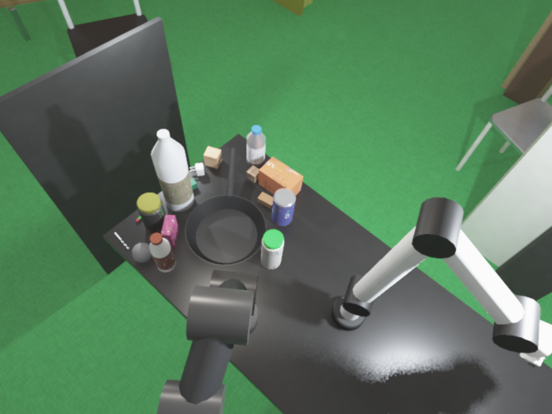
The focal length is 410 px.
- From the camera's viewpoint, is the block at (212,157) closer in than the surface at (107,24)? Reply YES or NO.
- YES
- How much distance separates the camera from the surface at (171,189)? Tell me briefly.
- I'd estimate 1.19 meters.
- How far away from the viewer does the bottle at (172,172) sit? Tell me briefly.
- The bottle at (172,172) sits about 1.13 meters away.
